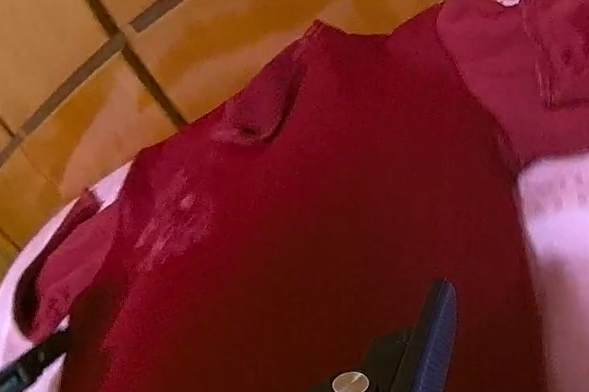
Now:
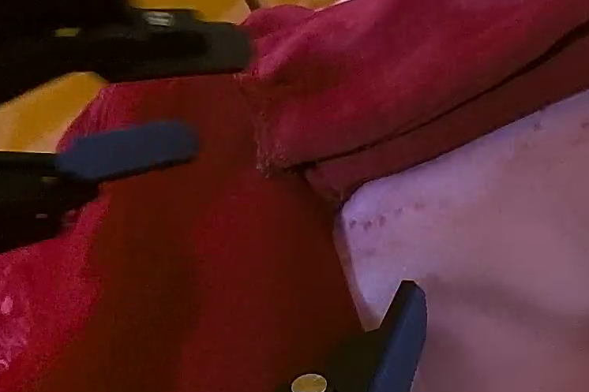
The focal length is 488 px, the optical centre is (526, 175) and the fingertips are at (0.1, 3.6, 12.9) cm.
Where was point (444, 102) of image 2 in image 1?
out of view
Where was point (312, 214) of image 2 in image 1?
[497, 175]
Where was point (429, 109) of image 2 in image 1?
out of view
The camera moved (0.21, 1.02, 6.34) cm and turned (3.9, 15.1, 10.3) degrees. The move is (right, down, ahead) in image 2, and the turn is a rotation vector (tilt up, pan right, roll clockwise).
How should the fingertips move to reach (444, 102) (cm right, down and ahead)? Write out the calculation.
In image 1: out of view, so can't triangulate
Depth: about 14.8 cm
Right of the camera = (x - centre x) * depth / focal length = (444 - 526) * 14.8 / 488 = -2.5 cm
Down from the camera = (y - centre y) * depth / focal length = (102 - 175) * 14.8 / 488 = -2.2 cm
Offset = (right, down, depth) - fingertips = (-2.5, -2.2, 14.8) - (0.1, 3.6, 12.9) = (-2.6, -5.8, 1.9) cm
Would the fingertips close on that exact spot? no
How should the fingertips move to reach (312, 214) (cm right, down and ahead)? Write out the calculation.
In image 1: (497, 175)
Lens distortion: too large to triangulate
Depth: about 15.1 cm
Right of the camera: about -7.1 cm
Down from the camera: about 1.3 cm
Offset = (right, down, depth) - fingertips = (-7.1, 1.3, 15.1) - (0.1, 3.6, 12.9) = (-7.2, -2.3, 2.2) cm
Would the fingertips close on that exact spot? no
